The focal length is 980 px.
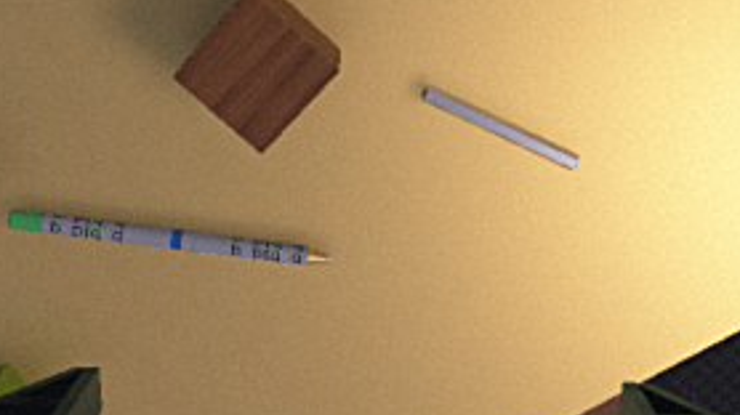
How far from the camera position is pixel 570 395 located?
44.2cm

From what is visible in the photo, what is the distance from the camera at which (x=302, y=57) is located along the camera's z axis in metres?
0.35

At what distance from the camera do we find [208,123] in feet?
1.30

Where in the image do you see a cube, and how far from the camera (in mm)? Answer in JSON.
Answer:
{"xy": [259, 65], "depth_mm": 347}

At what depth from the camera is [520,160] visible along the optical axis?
1.326 feet

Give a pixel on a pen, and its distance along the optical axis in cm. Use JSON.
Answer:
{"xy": [163, 238], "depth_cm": 40.4}

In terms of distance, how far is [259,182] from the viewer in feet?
1.33

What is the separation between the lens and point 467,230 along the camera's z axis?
0.41 m
